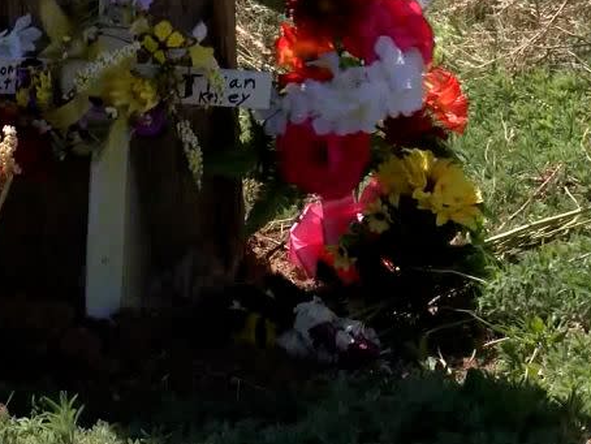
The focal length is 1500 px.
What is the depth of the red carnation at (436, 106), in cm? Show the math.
Opposite edges: (453, 72), (394, 146)
True size ≈ 25.4 cm
Apparent size = √((453 − 394)² + (146 − 72)²) = 95 px
Depth = focal length × true size ÷ apparent size = 1500 × 25.4 ÷ 95 = 401.1 cm
